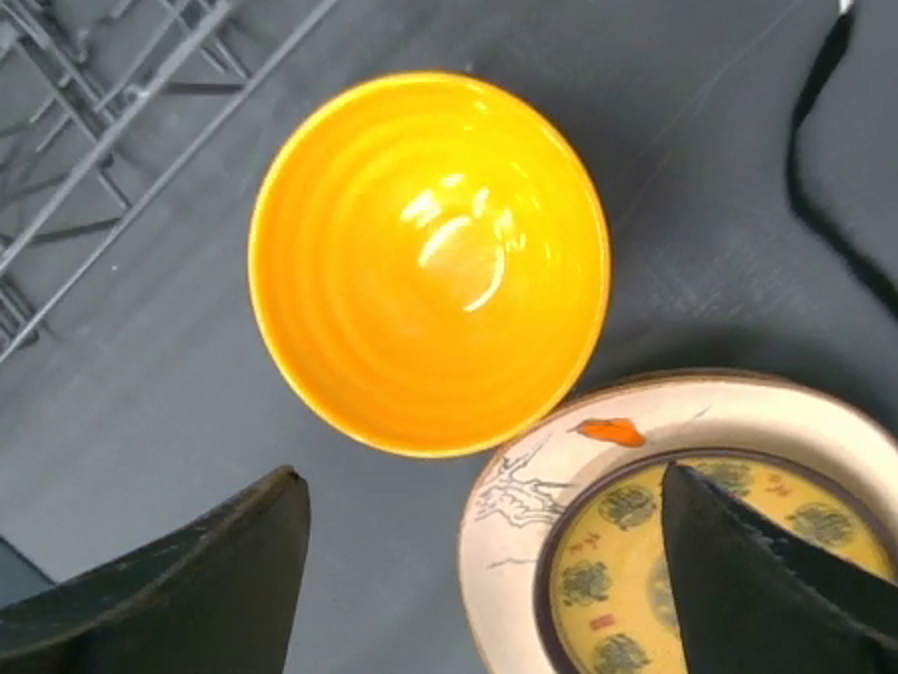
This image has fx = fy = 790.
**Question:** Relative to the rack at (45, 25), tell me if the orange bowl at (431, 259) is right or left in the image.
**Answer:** Right

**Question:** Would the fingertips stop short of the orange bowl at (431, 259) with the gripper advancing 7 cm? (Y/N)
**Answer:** Y

